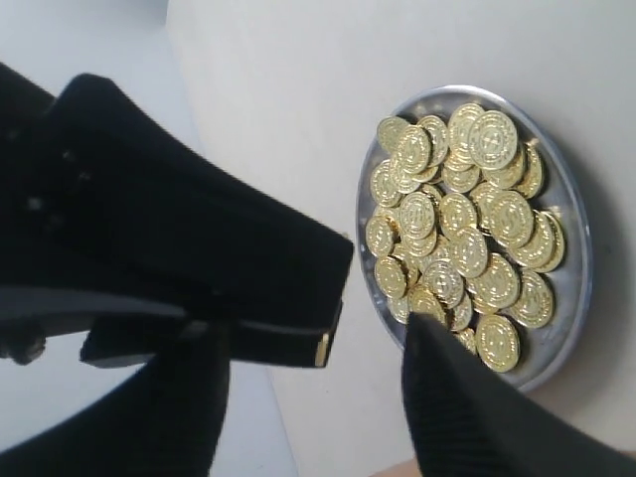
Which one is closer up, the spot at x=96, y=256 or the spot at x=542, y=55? spot at x=96, y=256
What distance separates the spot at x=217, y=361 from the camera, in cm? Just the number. 10
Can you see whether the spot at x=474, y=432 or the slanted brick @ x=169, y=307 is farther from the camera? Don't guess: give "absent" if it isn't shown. absent
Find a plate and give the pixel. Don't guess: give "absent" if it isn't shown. x=581, y=249
